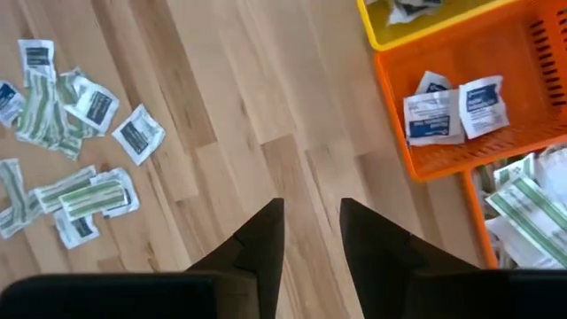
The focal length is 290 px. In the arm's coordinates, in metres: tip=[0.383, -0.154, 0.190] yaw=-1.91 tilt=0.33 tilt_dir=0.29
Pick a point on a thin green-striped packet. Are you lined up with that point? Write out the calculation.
Thin green-striped packet: at (520, 202)
Going straight down, the gripper lands at: (335, 160)
Offset right in the picture: about 0.149 m
Offset up in the picture: about -0.027 m
Picture right, in the arm's axes = (cos(yaw), sin(yaw)) = (cos(-1.91), sin(-1.91)) = (-0.333, -0.943)
Picture up, in the arm's axes = (-sin(yaw), cos(yaw)) = (0.943, -0.333)
Move = offset right * picture right + offset up * picture up = 0.149 * (-0.333, -0.943) + (-0.027) * (0.943, -0.333) = (-0.075, -0.132) m
New position = tip + move = (0.383, -0.154) + (-0.075, -0.132) = (0.308, -0.286) m
Distance to move = sqrt((-0.075)^2 + (-0.132)^2) = 0.152 m
Lined up (within 0.02 m)? 0.152 >= 0.02, so no
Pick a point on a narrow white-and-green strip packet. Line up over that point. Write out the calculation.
Narrow white-and-green strip packet: at (99, 198)
Going straight down, the gripper lands at: (335, 160)
Offset right in the picture: about -0.285 m
Offset up in the picture: about -0.052 m
Picture right, in the arm's axes = (cos(yaw), sin(yaw)) = (cos(-1.91), sin(-1.91)) = (-0.333, -0.943)
Picture up, in the arm's axes = (-sin(yaw), cos(yaw)) = (0.943, -0.333)
Move = offset right * picture right + offset up * picture up = -0.285 * (-0.333, -0.943) + (-0.052) * (0.943, -0.333) = (0.046, 0.286) m
New position = tip + move = (0.383, -0.154) + (0.046, 0.286) = (0.429, 0.132) m
Distance to move = sqrt(0.046^2 + 0.286^2) = 0.290 m
Lined up to begin with (within 0.02 m)? 0.290 >= 0.02, so no
